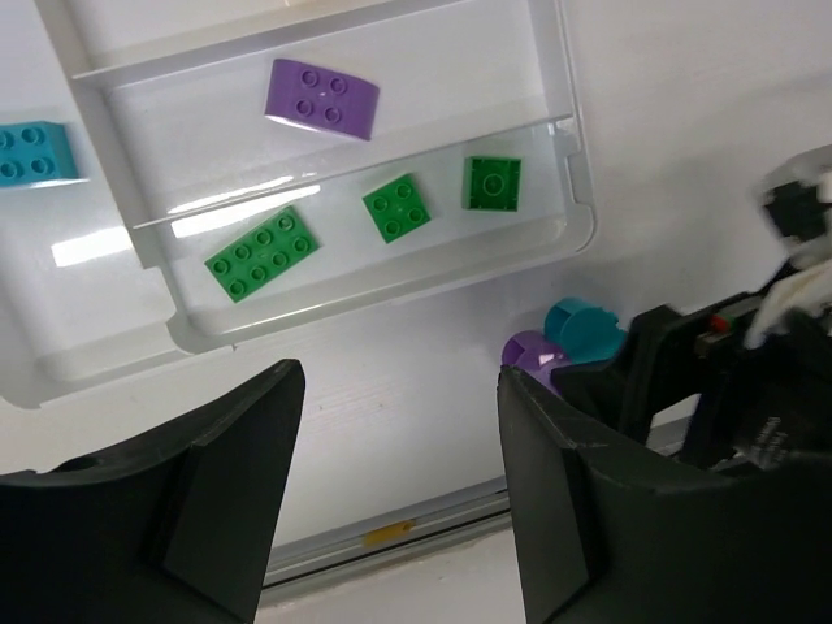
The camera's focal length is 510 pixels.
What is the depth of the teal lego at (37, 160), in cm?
27.1
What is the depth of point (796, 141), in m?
0.356
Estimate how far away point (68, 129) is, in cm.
29.5
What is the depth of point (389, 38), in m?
0.303
